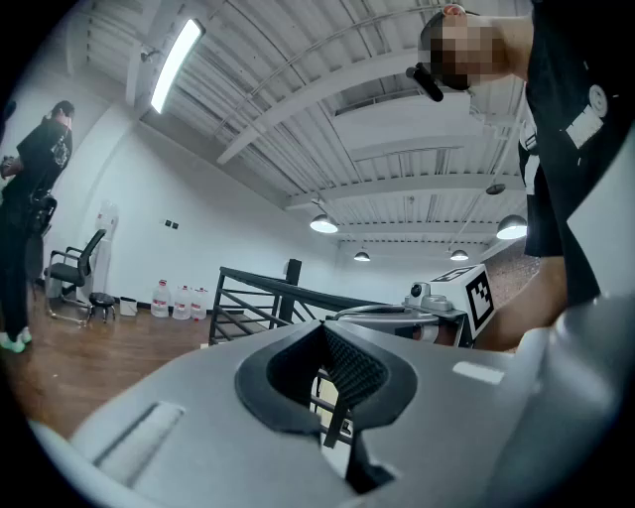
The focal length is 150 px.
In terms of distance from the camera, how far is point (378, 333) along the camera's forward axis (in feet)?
0.271

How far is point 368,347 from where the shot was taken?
0.070m

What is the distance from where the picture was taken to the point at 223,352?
5.9 cm

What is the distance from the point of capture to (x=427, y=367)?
46mm

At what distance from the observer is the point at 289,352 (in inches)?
2.90

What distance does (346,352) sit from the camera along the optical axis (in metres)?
0.079

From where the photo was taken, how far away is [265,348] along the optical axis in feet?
0.223

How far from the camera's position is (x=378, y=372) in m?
0.056

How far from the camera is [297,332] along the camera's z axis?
0.292 ft
